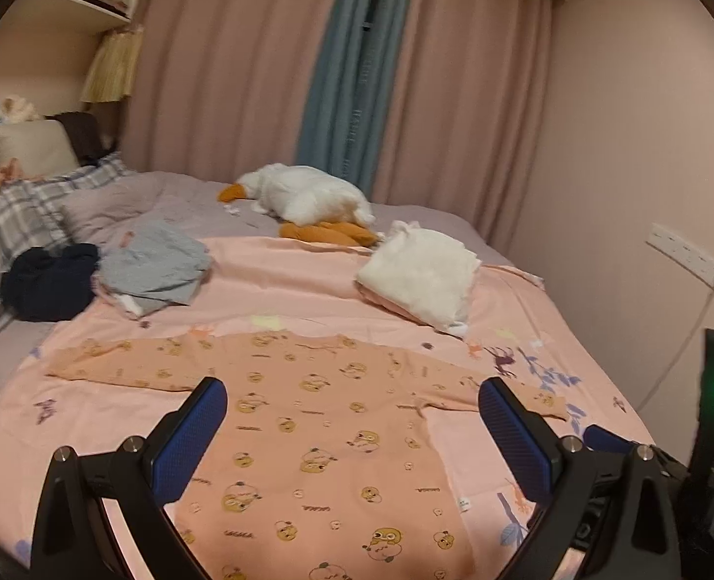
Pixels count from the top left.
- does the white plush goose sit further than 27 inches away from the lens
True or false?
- true
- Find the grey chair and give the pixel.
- not visible
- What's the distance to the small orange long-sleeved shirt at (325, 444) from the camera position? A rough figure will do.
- 15 inches
